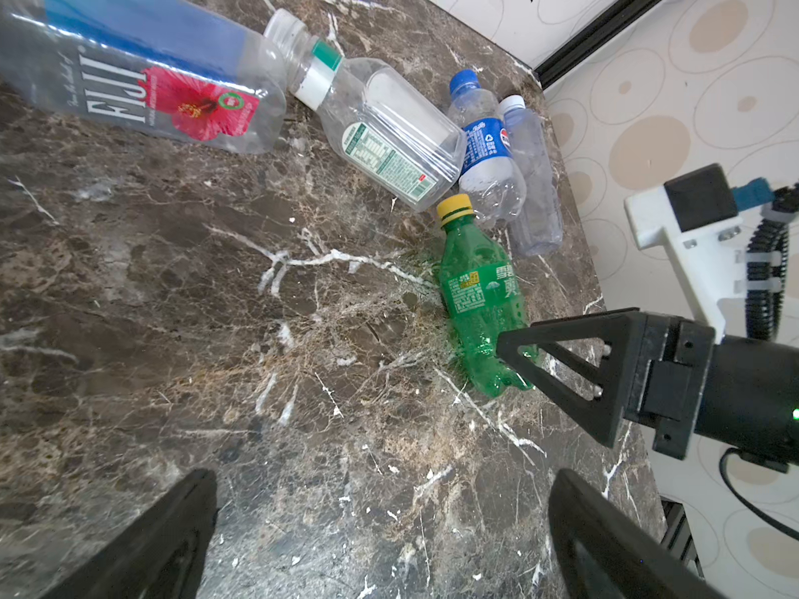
- Does the blue-capped Pepsi bottle at [484, 150] fail to be farther from the camera than the Fiji bottle at [155, 78]?
- No.
- If the blue-capped Pepsi bottle at [484, 150] and the Fiji bottle at [155, 78] were packed in a box in reverse order from how the photo shows them, which side would the blue-capped Pepsi bottle at [484, 150] be on, left or right?
- Left.
- Slicing the image top to bottom at a point between the Fiji bottle at [155, 78] and the blue-capped Pepsi bottle at [484, 150], would the Fiji bottle at [155, 78] be in the right or left half?
- Left.
- If a depth image from this camera shows near things brighter, would the Fiji bottle at [155, 78] appear brighter than the green bottle at [479, 296]?
- Yes.
- If you had to nudge the green bottle at [479, 296] out of the gripper's reach, which direction, right or left, in the camera frame would you nudge it?
- Right.
